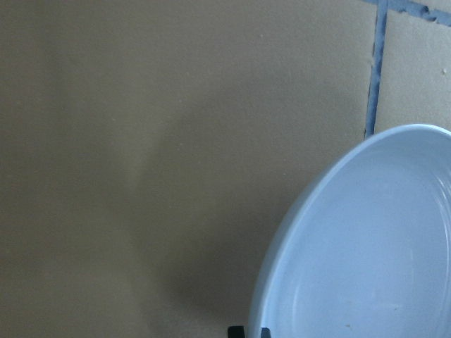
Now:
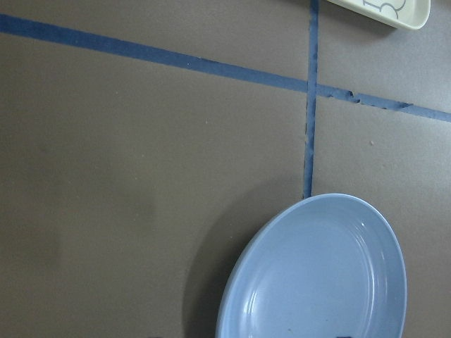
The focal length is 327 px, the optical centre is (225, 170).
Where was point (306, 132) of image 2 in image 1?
[373, 54]
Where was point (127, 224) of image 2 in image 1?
[173, 154]
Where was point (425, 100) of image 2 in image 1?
out of view
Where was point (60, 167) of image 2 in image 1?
[95, 84]
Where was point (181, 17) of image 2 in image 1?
out of view
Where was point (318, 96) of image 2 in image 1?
[389, 10]
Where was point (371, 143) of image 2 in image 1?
[444, 71]
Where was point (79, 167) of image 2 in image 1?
[118, 84]
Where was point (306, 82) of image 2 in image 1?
out of view
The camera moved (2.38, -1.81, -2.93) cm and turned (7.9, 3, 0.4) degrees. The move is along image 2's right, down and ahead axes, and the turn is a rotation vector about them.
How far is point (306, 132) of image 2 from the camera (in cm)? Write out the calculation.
Same point in image 1: (373, 54)
Lens distortion: small
Without the rotation = (373, 54) rotated by (-7.9, -3, -0.4) degrees = (347, 104)
Parallax in x = 347 - 306 = 41 px
Pixels from centre = 347 - 225 = 122 px
Depth = (focal length · move right - pixels from centre · move ahead) / parallax = (327 · 2.38 - 122 · (-2.93)) / 41 = (778.26 - (-357.46)) / 41 = 1135.72 / 41 = 27.7 cm
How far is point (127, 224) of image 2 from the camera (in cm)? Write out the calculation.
Same point in image 1: (173, 154)
Lens distortion: small
Without the rotation = (173, 154) rotated by (-7.9, -3, -0.4) degrees = (155, 200)
Parallax in x = 155 - 127 = 28 px
Pixels from centre = 155 - 225 = -70 px
Depth = (focal length · move right - pixels from centre · move ahead) / parallax = (327 · 2.38 - (-70) · (-2.93)) / 28 = (778.26 - 205.1) / 28 = 573.16 / 28 = 20.5 cm
